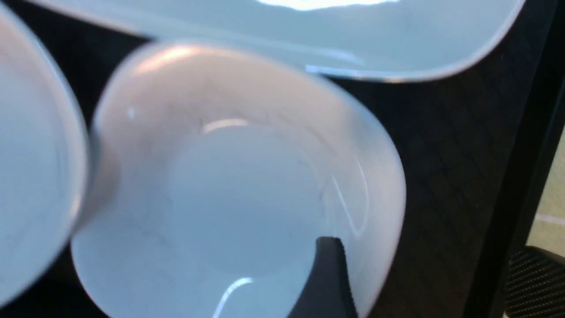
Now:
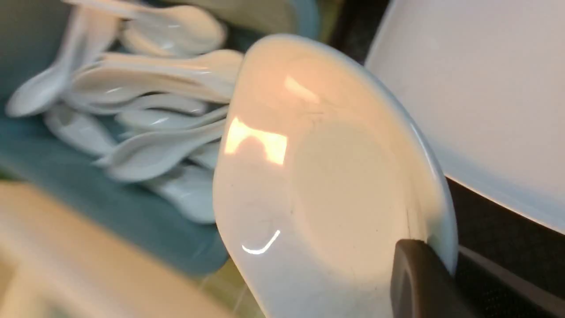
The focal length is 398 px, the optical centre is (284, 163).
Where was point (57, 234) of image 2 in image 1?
out of view
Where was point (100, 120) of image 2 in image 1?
out of view
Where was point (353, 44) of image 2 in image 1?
out of view
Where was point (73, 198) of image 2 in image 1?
out of view
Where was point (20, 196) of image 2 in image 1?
out of view
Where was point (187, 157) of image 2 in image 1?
out of view
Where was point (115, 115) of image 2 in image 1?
out of view
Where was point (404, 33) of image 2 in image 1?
out of view
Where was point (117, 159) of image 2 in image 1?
out of view
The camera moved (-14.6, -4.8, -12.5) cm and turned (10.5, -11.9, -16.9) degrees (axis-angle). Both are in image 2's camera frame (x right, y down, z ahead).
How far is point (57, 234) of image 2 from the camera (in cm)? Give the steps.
Same point in image 1: out of view, so can't triangulate
Estimated depth ≈ 29.4 cm
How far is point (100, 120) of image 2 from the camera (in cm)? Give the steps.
Same point in image 1: out of view, so can't triangulate
Estimated depth ≈ 37.6 cm
